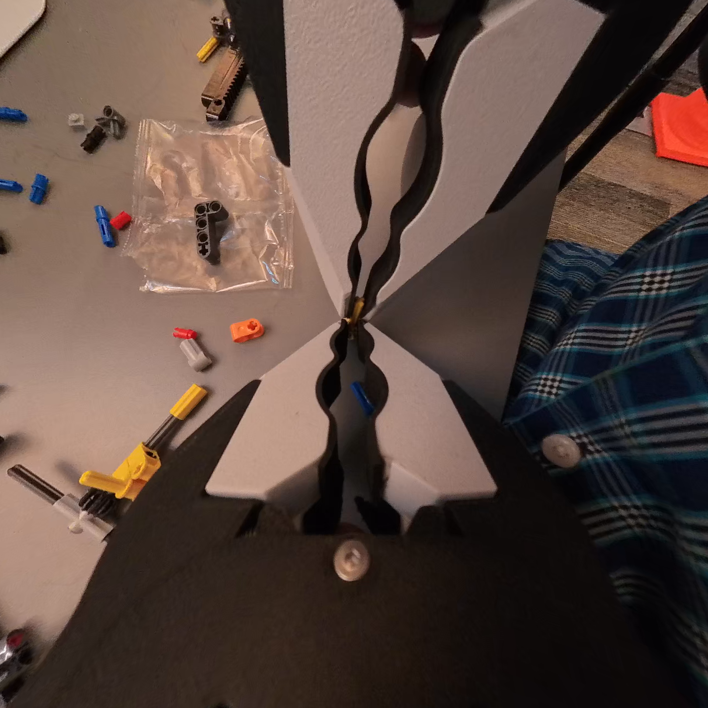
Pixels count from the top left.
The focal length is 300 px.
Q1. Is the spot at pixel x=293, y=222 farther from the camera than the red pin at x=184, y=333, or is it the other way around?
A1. Farther: the spot at pixel x=293, y=222

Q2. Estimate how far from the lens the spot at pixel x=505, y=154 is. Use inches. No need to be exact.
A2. About 3 inches from the camera.

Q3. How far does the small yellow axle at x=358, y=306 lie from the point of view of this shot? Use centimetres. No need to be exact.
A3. 12 centimetres.

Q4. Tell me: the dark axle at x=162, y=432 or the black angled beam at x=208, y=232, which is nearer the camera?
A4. The dark axle is nearer the lens.

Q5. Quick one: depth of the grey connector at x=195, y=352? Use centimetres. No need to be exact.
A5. Somewhere near 14 centimetres.

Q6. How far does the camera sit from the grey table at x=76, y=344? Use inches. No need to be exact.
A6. Somewhere near 6 inches.

